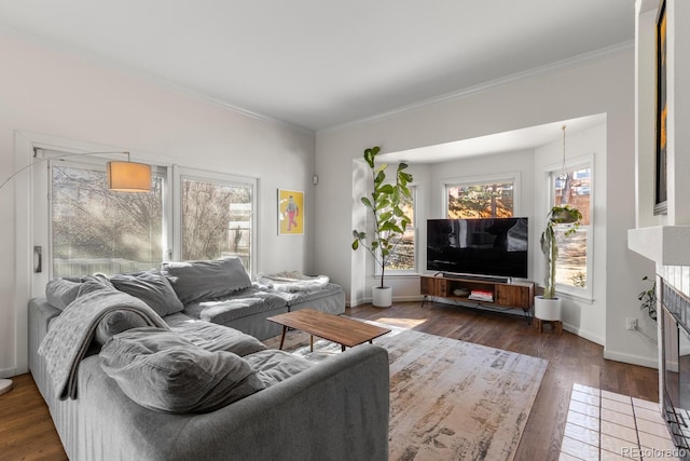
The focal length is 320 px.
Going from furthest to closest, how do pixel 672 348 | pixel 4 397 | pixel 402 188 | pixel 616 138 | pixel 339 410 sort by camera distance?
pixel 402 188 > pixel 616 138 > pixel 4 397 > pixel 672 348 > pixel 339 410

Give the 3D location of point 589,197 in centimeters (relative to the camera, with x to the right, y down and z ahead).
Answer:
(275, -38, 356)

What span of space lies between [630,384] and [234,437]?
3.02 meters

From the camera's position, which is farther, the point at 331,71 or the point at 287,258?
the point at 287,258

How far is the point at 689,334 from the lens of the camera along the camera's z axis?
1279 millimetres

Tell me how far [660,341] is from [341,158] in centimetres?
405

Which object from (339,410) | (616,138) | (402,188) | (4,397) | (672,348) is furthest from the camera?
(402,188)

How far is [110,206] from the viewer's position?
3.20 meters

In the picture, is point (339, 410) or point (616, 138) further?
point (616, 138)

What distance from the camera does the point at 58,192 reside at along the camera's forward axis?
2.88 m

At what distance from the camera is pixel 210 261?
3.61 m

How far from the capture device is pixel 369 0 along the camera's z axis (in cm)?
225

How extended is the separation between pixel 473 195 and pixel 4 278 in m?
5.39

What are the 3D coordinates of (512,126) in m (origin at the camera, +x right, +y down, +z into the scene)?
(1.83, -1.13, 3.44)

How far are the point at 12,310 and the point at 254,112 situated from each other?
3.22 meters

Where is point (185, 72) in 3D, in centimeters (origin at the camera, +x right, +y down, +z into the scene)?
(-165, -164, 328)

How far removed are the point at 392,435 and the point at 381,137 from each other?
12.2 ft

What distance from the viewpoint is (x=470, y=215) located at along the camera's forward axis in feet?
16.3

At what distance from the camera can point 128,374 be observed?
1.03 metres

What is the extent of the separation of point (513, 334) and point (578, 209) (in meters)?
1.62

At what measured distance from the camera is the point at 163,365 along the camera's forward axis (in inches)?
37.4

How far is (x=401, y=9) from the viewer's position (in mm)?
2338

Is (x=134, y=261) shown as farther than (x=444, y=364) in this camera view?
Yes
